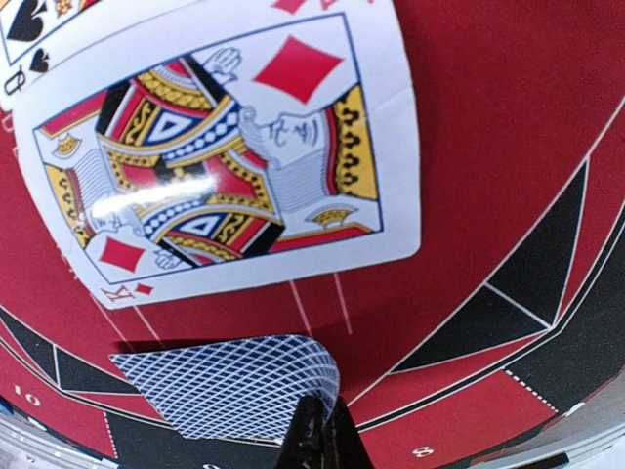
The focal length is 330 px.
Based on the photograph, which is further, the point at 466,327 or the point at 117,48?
the point at 466,327

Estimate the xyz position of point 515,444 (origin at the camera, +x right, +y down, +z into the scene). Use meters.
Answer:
(0.114, 0.122, 0.140)

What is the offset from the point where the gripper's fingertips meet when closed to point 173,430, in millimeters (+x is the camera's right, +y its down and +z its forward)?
(-64, 32, 26)

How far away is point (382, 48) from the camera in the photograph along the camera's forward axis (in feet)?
0.162

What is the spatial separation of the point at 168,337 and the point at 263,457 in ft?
0.291

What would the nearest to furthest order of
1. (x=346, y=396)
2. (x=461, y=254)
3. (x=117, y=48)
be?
(x=117, y=48)
(x=461, y=254)
(x=346, y=396)

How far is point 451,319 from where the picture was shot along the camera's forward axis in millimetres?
83

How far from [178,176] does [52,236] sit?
0.047 meters

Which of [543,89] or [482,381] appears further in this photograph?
[482,381]

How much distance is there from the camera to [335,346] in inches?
3.43

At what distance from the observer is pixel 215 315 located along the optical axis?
0.266ft

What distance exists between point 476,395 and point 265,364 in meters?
0.082

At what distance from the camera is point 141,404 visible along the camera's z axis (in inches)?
4.24

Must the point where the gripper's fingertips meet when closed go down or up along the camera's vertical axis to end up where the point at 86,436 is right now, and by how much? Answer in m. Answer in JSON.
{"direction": "down", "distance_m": 0.065}

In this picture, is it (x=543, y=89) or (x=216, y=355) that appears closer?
(x=543, y=89)

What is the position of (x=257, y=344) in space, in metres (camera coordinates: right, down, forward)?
(-0.016, 0.030, 0.083)

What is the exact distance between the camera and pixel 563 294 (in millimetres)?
81

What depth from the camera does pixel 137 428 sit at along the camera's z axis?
0.121 metres

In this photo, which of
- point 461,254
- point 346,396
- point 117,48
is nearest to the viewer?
point 117,48

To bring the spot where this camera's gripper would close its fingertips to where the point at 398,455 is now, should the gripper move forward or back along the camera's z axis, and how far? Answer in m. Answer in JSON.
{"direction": "forward", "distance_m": 0.039}

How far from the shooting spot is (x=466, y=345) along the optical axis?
3.51 inches

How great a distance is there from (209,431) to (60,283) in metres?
0.073

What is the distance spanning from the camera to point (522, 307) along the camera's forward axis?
8.3cm

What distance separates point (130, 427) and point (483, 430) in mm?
167

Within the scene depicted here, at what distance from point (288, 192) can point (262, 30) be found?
30mm

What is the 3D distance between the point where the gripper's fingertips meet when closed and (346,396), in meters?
0.012

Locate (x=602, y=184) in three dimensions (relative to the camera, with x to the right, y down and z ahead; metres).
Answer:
(0.074, -0.012, 0.063)
